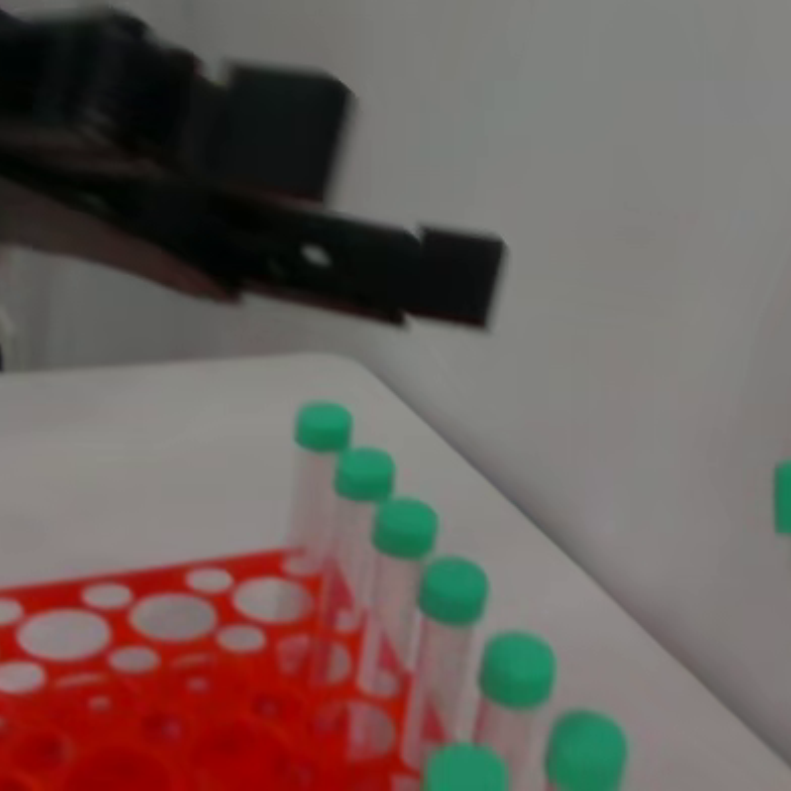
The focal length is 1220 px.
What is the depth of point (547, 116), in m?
0.578
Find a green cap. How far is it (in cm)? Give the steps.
Position in the image: (453, 594)
Opposite edges: (423, 583), (486, 599)
Apparent size = sqrt((486 - 423)^2 + (599 - 583)^2) = 65 px
Actual size: about 1.8 cm
Distance = focal length * actual size / apparent size = 1220 * 1.8 / 65 = 33.8 cm
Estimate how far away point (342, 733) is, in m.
0.388
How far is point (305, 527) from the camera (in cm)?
43.8
